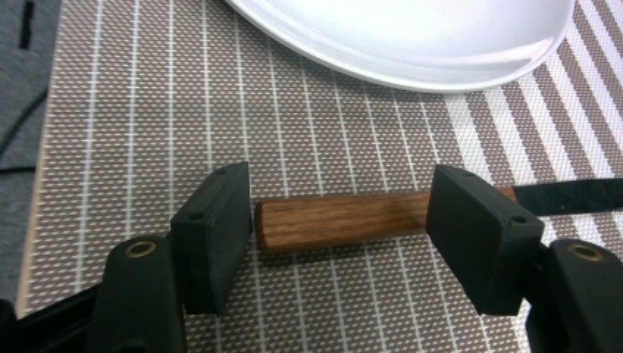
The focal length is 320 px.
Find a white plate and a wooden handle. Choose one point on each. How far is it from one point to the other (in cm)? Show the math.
White plate: pixel (426, 46), depth ≈ 14.7 cm
Wooden handle: pixel (303, 224), depth ≈ 9.7 cm
Difference across the image ≈ 9.3 cm
Depth difference = 14.7 − 9.7 = 5.0 cm
Total distance = √(difference across the image² + depth difference²) = √(9.3² + 5.0²) = 10.6 cm
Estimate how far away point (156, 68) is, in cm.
11.9
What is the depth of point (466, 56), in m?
0.143
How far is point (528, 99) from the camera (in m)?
0.154
